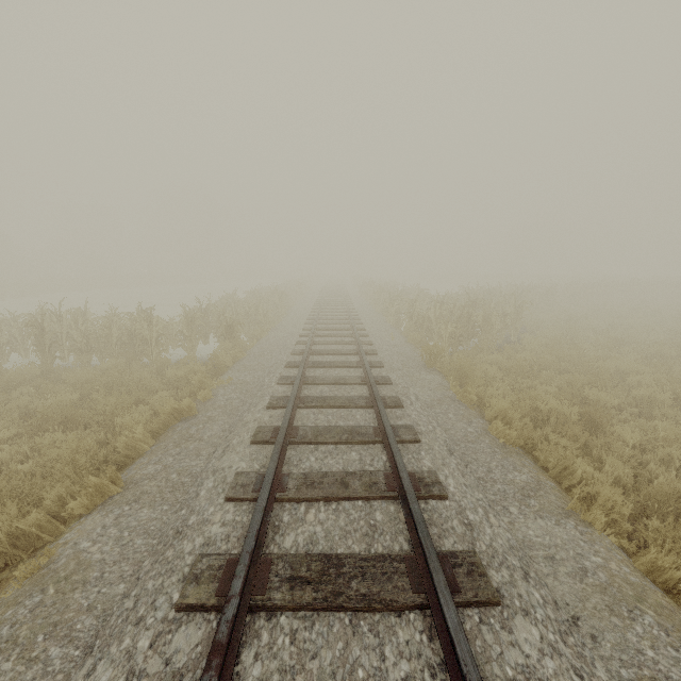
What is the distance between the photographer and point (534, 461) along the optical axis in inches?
215

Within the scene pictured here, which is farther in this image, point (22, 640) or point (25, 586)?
point (25, 586)

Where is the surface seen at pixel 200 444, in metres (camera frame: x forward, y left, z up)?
(5.25, 2.16, -1.60)

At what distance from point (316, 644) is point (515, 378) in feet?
27.7

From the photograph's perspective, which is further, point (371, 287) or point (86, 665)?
point (371, 287)

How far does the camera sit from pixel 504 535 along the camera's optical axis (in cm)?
344

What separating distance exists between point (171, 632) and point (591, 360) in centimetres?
1135

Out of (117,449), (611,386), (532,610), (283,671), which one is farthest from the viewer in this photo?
(611,386)

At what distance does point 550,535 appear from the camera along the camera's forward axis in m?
3.53

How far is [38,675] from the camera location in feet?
7.59

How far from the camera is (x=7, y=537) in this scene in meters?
3.78

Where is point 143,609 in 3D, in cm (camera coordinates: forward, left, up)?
(263, 153, -208)

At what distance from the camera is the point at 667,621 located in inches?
108

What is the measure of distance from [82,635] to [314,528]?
1.91 meters

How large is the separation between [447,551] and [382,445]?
1.97 metres

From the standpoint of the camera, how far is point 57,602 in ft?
9.21

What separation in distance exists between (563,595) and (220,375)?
8429 millimetres

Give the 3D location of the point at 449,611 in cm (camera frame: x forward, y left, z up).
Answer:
(237, -76, -189)

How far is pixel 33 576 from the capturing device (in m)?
3.19

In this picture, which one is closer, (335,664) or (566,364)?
(335,664)

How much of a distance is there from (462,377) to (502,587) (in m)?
6.09

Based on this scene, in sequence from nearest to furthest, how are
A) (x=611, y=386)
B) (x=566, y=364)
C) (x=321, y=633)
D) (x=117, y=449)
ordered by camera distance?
(x=321, y=633)
(x=117, y=449)
(x=611, y=386)
(x=566, y=364)
